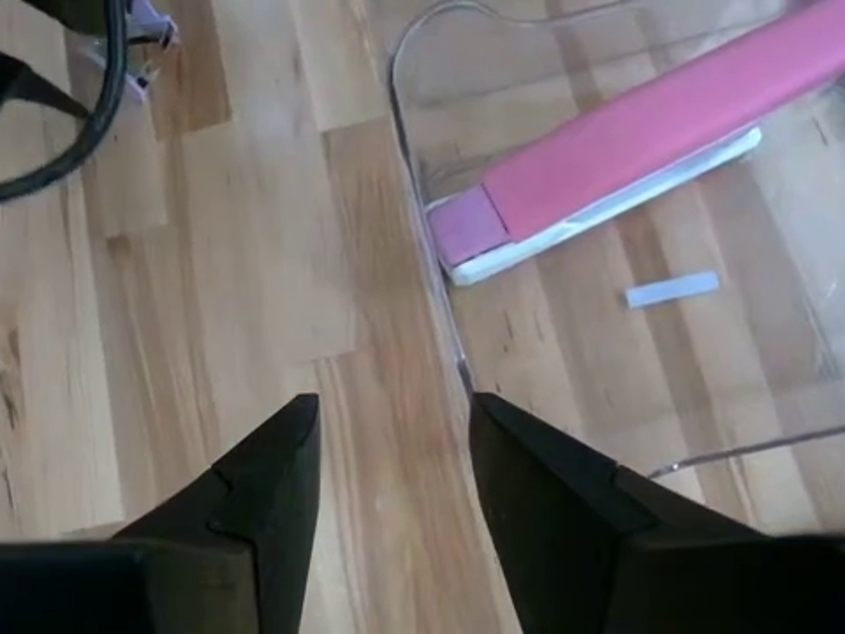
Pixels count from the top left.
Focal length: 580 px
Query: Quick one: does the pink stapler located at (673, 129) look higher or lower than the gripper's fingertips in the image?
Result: higher
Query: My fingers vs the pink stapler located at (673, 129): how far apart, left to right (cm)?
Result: right 11.2
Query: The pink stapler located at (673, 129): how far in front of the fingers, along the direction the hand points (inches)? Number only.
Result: 5.1
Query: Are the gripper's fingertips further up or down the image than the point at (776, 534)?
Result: up
